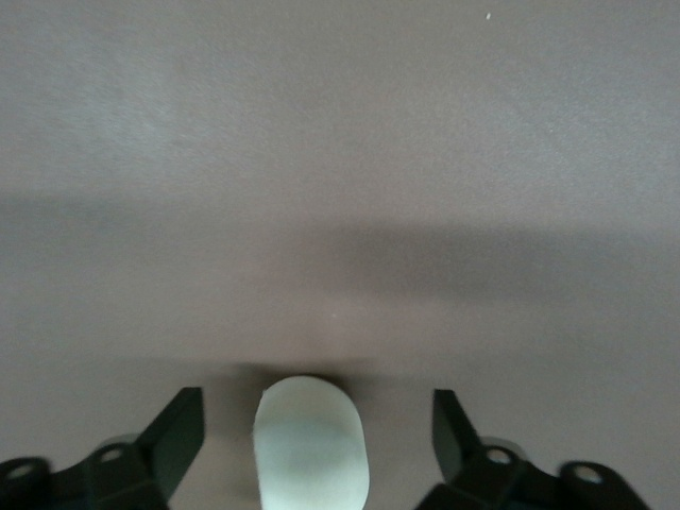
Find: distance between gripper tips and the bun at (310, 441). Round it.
My estimate: 1 centimetre.
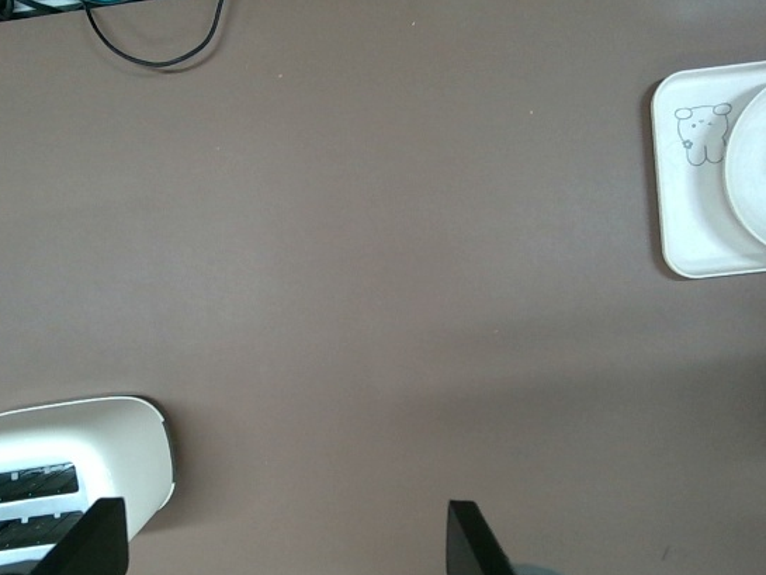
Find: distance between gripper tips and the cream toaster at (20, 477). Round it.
My estimate: 44 centimetres.
